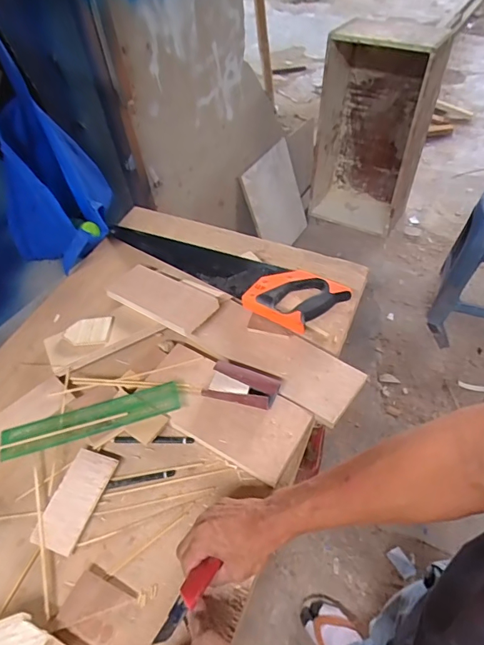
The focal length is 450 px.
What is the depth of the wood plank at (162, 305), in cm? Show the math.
Edges: (120, 277), (206, 320)
Physical size parallel to the image plane ≈ 16.7 cm
Size in the image = √((206 − 120)² + (320 − 277)²) = 96 px
Depth = focal length × physical size / size in the image = 450 × 16.7 / 96 = 78.3 cm
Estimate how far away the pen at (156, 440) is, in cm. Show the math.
Edges: (114, 439), (194, 440)
Physical size parallel to the image plane ≈ 11.5 cm
Size in the image = √((194 − 114)² + (440 − 439)²) = 80 px
Depth = focal length × physical size / size in the image = 450 × 11.5 / 80 = 64.7 cm
